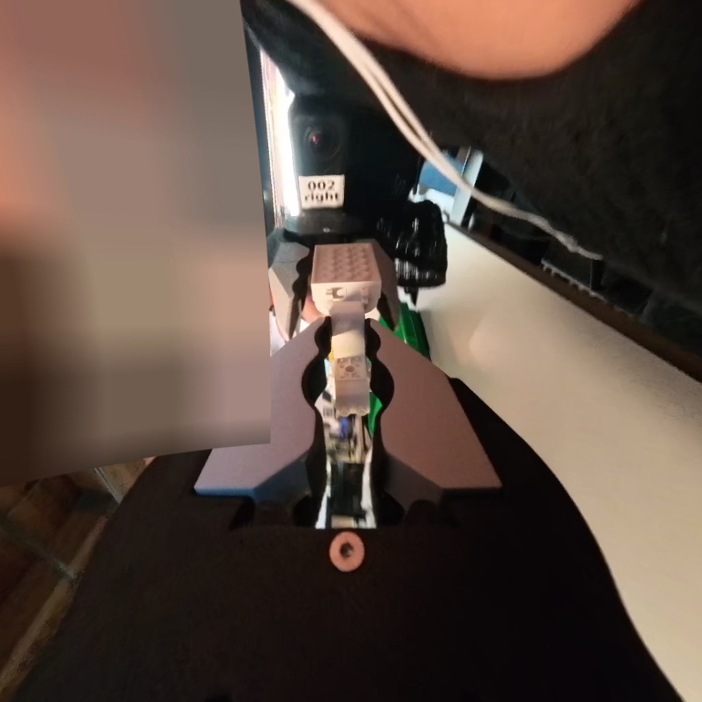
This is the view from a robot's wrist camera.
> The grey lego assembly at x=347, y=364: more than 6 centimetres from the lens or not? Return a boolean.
True
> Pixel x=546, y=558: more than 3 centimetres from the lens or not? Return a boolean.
True
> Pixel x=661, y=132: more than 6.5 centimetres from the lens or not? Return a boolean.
True
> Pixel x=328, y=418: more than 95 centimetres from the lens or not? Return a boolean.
True
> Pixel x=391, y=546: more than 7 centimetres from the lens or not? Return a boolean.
False
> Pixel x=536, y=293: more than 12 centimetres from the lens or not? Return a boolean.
True
